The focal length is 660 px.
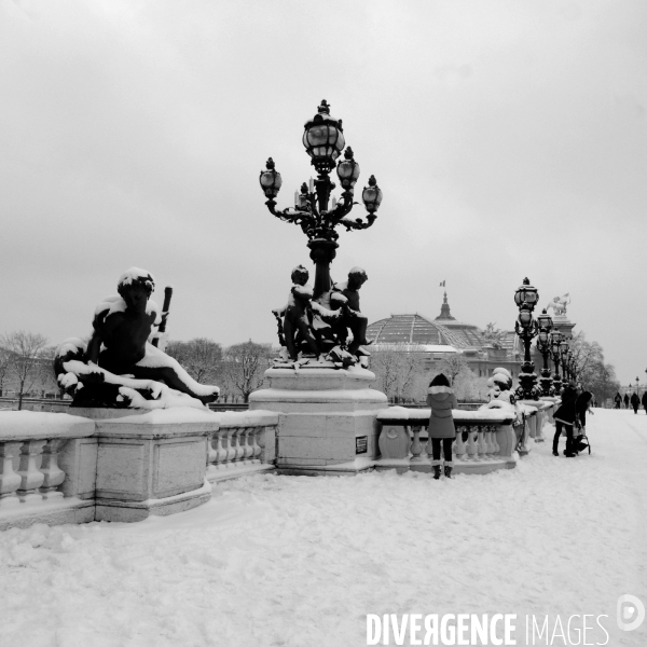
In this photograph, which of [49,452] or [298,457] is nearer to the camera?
[49,452]

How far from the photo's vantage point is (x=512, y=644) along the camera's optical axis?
12.0ft

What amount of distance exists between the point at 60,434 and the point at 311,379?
5.29m

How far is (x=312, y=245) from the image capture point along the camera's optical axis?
11805mm

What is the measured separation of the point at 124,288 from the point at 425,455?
6140 millimetres

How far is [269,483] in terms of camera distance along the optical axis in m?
8.94

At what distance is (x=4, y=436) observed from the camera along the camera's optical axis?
5.40 m

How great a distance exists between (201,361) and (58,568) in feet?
244

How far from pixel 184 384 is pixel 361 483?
3231 millimetres

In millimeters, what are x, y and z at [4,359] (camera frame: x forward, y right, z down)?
(67875, -32998, 3741)

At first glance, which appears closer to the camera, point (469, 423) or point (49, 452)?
point (49, 452)

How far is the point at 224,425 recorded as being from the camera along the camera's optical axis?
9.10m

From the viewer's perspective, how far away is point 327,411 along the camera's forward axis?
10.3 metres

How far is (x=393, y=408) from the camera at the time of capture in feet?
36.6

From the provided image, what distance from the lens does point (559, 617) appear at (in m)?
4.07

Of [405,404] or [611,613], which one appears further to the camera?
[405,404]

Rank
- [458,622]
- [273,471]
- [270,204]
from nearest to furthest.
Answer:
[458,622]
[273,471]
[270,204]

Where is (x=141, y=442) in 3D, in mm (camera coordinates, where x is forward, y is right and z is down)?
(6230, -1727, 1133)

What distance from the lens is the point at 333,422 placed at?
1021 centimetres

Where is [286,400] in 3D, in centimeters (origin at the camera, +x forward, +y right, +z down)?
(1050, -60, 124)

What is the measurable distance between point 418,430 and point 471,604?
6674mm

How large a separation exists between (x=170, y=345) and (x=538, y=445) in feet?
212

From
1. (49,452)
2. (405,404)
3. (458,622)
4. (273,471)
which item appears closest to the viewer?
(458,622)
